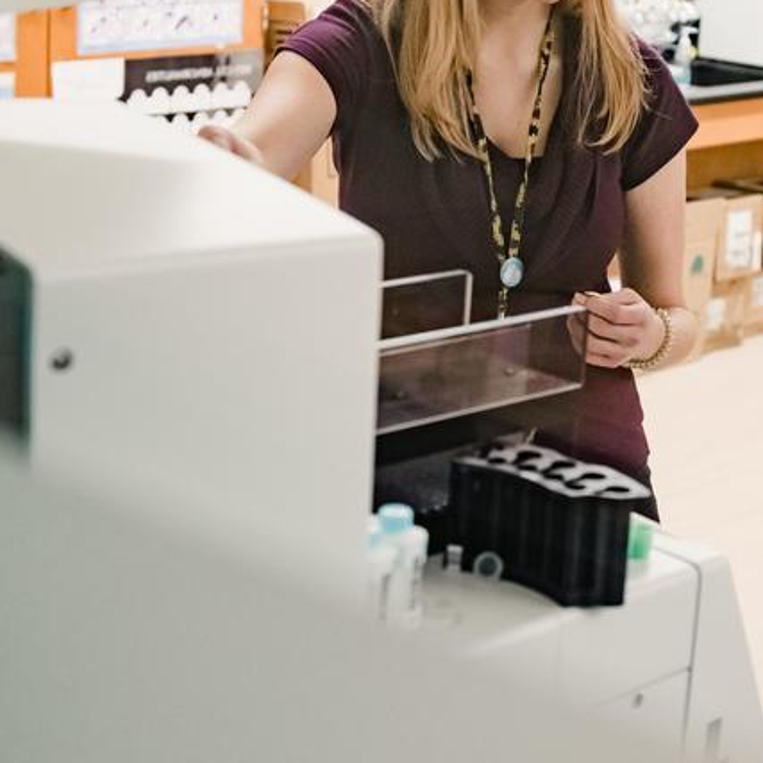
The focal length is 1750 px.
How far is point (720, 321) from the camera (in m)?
2.678
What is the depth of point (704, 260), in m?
2.752
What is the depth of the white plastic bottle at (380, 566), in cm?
75.7
